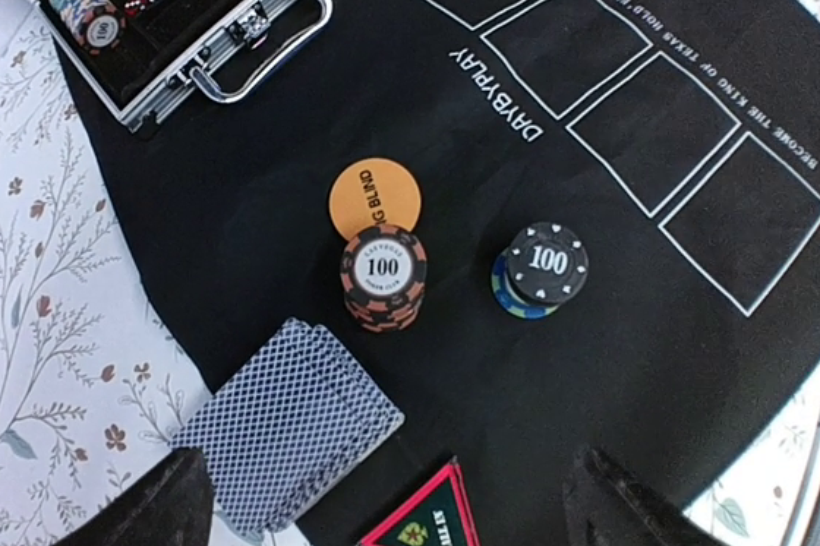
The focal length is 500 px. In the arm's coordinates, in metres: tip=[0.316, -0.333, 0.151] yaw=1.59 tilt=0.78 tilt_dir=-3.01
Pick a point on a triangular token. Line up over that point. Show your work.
Triangular token: at (428, 535)
Going straight down, the gripper lands at: (421, 426)
Gap right in the picture ≈ 0.004 m
Gap up in the picture ≈ -0.055 m
Picture right, in the arm's axes = (cos(yaw), sin(yaw)) = (cos(1.59), sin(1.59)) = (-0.019, 1.000)
Picture up, in the arm's axes = (-sin(yaw), cos(yaw)) = (-1.000, -0.019)
Move = gap right × picture right + gap up × picture up = 0.004 × (-0.019, 1.000) + (-0.055) × (-1.000, -0.019) = (0.055, 0.005) m
Goal = tip + move = (0.316, -0.333) + (0.055, 0.005) = (0.371, -0.328) m
Distance to move = √(0.055² + 0.005²) = 0.055 m
Lined up before the move (within 0.02 m)? 0.055 ≥ 0.02, so no
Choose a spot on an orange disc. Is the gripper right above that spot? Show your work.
Orange disc: at (377, 191)
Going straight down, the gripper lands at: (421, 426)
Gap right in the picture ≈ -0.021 m
Gap up in the picture ≈ 0.121 m
Picture right, in the arm's axes = (cos(yaw), sin(yaw)) = (cos(1.59), sin(1.59)) = (-0.019, 1.000)
Picture up, in the arm's axes = (-sin(yaw), cos(yaw)) = (-1.000, -0.019)
Move = gap right × picture right + gap up × picture up = -0.021 × (-0.019, 1.000) + 0.121 × (-1.000, -0.019) = (-0.121, -0.023) m
Goal = tip + move = (0.316, -0.333) + (-0.121, -0.023) = (0.195, -0.356) m
Distance to move = √((-0.121)² + (-0.023)²) = 0.123 m
Lined up (within 0.02 m)? 0.123 ≥ 0.02, so no
